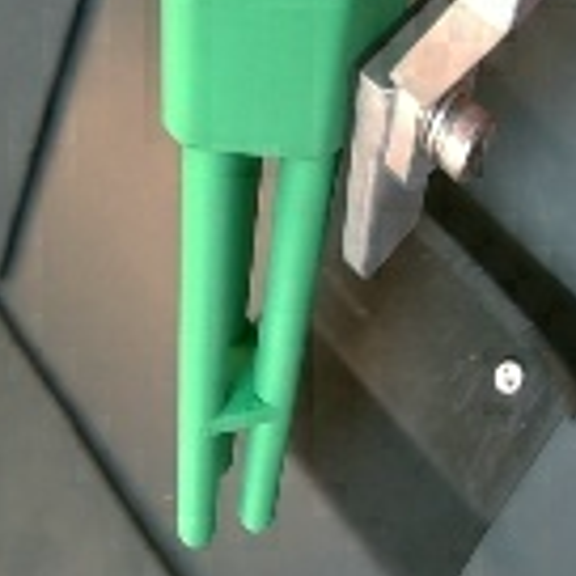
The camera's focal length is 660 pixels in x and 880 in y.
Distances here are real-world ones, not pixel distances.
The estimated distance from the spot at pixel (x=252, y=120) to the spot at pixel (x=120, y=565) is 0.30m.
The estimated depth of the spot at pixel (x=425, y=489) from the camera is 0.28m.
Of the spot at pixel (x=421, y=493) and the spot at pixel (x=116, y=446), the more distant from the viewpoint is the spot at pixel (x=116, y=446).
Measured from the camera, the spot at pixel (x=120, y=565) is 0.37m away.
As for the spot at pixel (x=252, y=120) and the spot at pixel (x=497, y=112), the farther away is the spot at pixel (x=497, y=112).
The real-world distance between the spot at pixel (x=497, y=112) and the spot at pixel (x=116, y=446) is approximately 0.26m.
